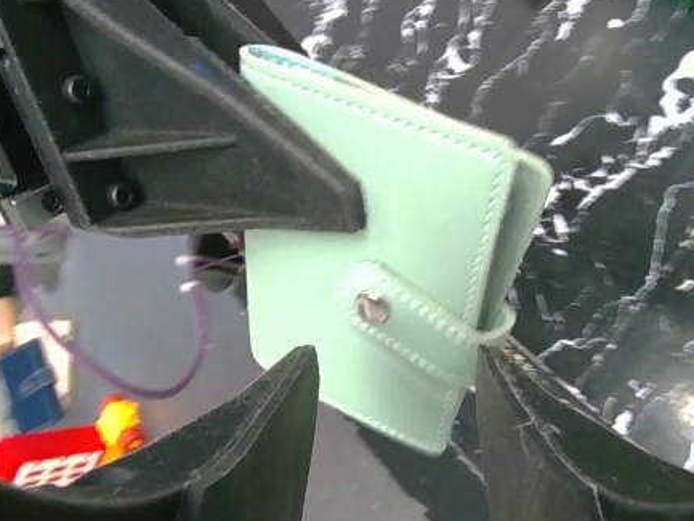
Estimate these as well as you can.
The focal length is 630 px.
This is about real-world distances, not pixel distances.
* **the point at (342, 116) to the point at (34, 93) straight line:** 7.8 cm
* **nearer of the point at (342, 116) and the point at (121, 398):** The point at (342, 116)
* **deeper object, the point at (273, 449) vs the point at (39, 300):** The point at (39, 300)
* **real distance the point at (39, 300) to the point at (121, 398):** 24.6 cm
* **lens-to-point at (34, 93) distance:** 16.2 cm
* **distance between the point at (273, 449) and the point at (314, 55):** 48.8 cm
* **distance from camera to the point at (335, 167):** 15.0 cm
